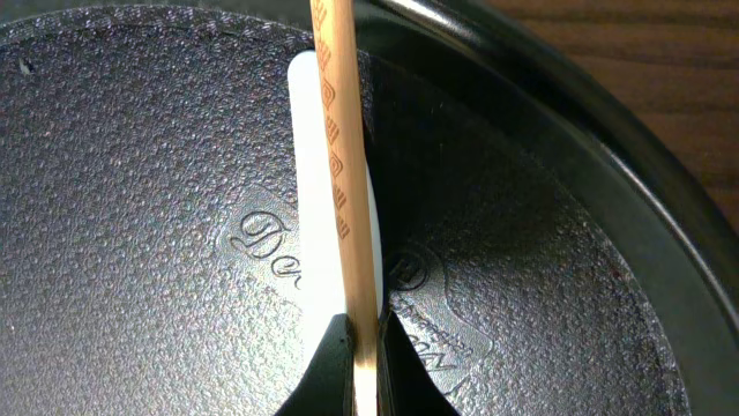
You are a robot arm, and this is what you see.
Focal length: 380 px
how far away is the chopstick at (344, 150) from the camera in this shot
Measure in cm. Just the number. 8.4
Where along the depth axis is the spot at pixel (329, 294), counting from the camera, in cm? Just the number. 11.0
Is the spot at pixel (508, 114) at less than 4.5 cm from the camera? no
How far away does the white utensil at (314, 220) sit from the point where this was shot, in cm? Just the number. 10.5
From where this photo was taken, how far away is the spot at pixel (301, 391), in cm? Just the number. 6.4
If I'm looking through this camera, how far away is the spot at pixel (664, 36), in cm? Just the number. 8.5
